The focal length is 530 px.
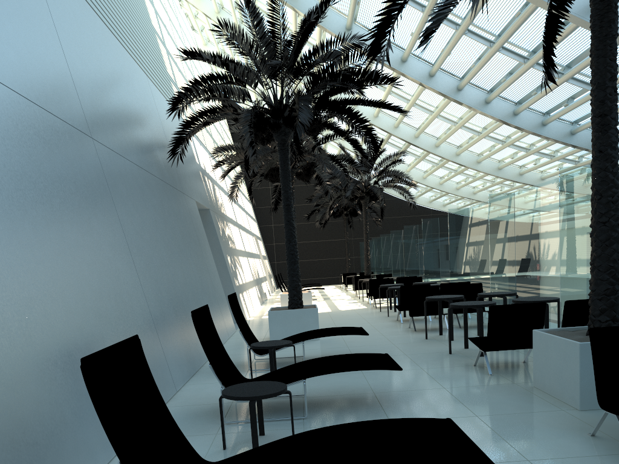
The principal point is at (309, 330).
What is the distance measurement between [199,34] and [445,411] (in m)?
27.0

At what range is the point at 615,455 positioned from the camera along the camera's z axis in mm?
3840

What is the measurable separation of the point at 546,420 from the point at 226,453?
2.85m

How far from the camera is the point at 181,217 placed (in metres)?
10.4

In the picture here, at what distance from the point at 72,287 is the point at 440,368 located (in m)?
4.73

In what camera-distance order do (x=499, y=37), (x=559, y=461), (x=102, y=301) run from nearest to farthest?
(x=559, y=461)
(x=102, y=301)
(x=499, y=37)

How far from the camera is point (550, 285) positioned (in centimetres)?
902

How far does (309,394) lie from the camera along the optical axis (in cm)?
622

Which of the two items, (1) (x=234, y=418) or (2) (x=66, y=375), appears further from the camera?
(1) (x=234, y=418)

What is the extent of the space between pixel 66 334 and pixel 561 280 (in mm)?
6583

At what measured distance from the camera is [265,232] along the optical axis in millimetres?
35091

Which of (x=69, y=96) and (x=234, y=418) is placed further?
(x=69, y=96)

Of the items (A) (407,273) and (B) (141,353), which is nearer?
(B) (141,353)

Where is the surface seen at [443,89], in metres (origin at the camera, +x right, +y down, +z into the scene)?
(4.11, -7.39, 16.19)

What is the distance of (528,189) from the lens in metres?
9.64

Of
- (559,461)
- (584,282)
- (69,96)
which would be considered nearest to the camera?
(559,461)

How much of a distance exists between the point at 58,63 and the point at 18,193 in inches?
105

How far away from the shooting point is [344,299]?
69.3 feet

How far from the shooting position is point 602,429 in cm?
440

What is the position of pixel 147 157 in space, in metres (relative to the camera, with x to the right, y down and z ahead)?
(-2.75, -2.93, 8.97)

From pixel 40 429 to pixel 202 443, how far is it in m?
1.51

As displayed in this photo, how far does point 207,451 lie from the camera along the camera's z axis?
450cm

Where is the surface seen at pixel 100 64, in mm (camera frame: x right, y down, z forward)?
(-3055, -3880, 7710)
